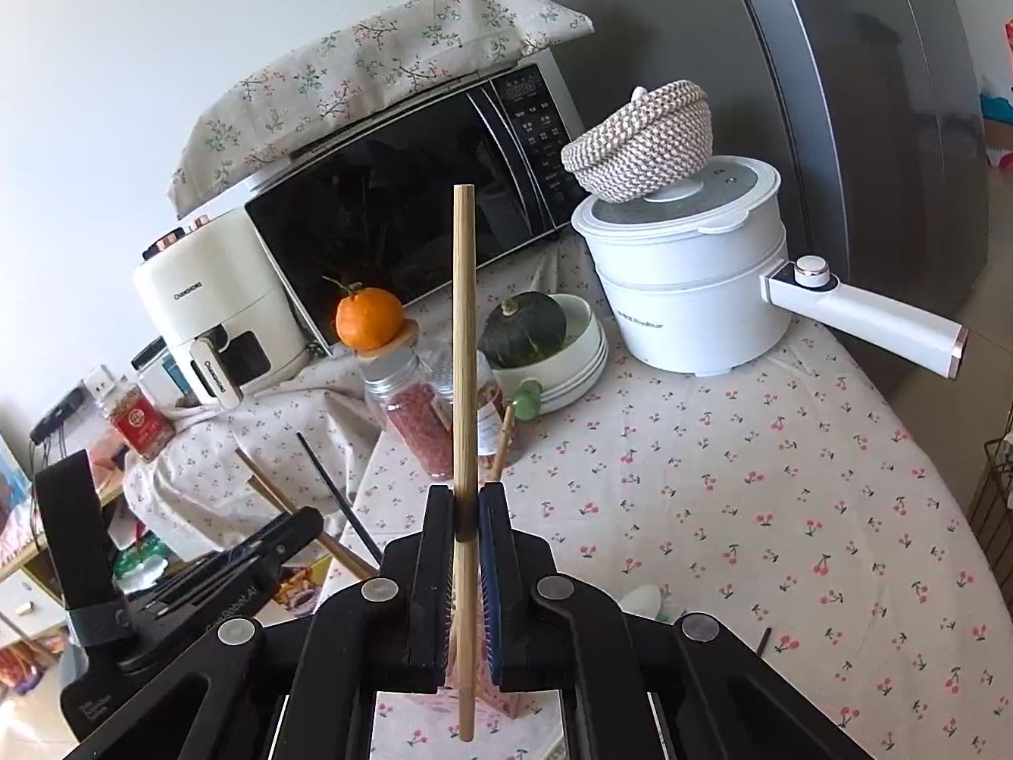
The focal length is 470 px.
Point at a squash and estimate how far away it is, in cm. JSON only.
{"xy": [526, 329], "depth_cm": 49.8}
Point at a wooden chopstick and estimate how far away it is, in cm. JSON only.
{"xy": [341, 552], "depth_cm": 27.8}
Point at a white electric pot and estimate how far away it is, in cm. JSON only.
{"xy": [702, 286], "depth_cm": 38.1}
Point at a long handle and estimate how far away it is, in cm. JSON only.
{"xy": [467, 682], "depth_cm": 12.8}
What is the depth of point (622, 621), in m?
0.07
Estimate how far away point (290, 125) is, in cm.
47.8
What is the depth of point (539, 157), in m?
0.59
